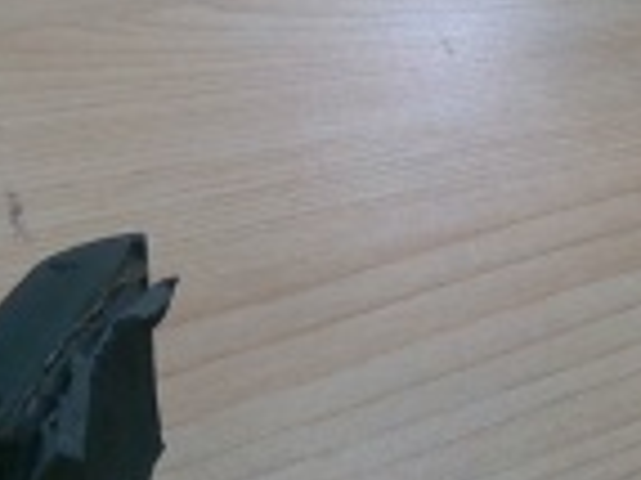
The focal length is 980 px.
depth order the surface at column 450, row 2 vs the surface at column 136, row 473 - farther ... the surface at column 450, row 2
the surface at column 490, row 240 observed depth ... 21.9 centimeters
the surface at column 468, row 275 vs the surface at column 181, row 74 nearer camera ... the surface at column 468, row 275
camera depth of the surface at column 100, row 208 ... 21.6 centimeters
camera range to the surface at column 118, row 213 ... 21.6 centimeters
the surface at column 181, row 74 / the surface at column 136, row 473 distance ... 17.0 centimeters
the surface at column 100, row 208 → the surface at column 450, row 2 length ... 12.5 centimeters
